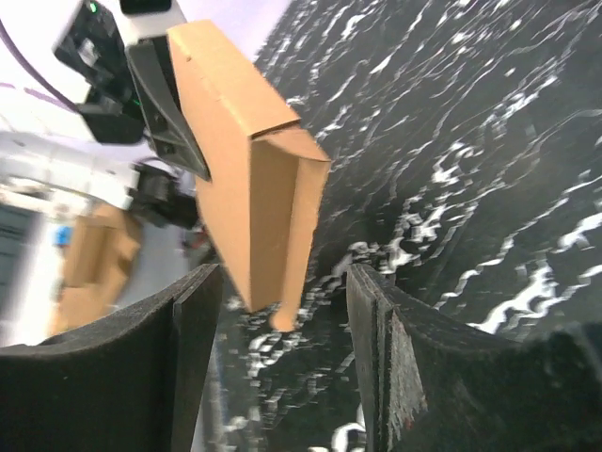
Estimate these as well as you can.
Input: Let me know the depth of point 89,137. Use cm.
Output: about 44.4 centimeters
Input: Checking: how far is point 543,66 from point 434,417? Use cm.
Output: about 32.9 centimeters
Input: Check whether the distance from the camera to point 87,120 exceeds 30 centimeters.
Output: yes
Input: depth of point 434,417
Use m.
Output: about 0.065 meters
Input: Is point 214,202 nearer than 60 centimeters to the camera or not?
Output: yes
